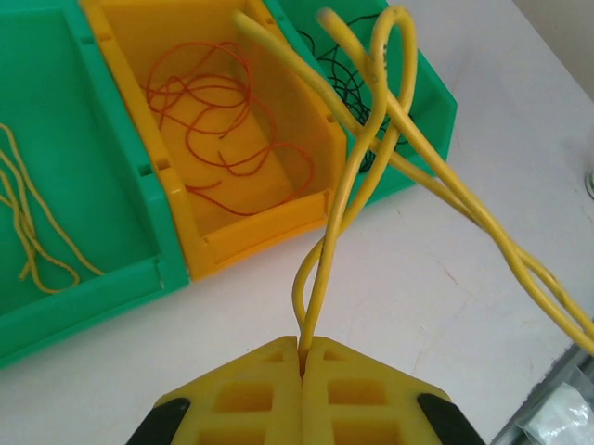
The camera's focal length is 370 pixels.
Looking at the desk located at column 436, row 278 and the green bin located at column 93, row 139, the camera sits closer to the green bin.
From where the picture was taken, the orange bin located at column 260, row 222 is about 23.7 cm away.
The distance between the lens and pixel column 176, row 225 is 19.9 cm.
Relative to the camera, pixel column 174, row 372 sits at a depth of 22.9 cm.
The estimated depth of pixel column 400, row 238 from the camera is 32.7 cm.
The distance from the camera to pixel column 424, row 222 exceeds that to pixel column 37, row 375 by 13.8 cm.
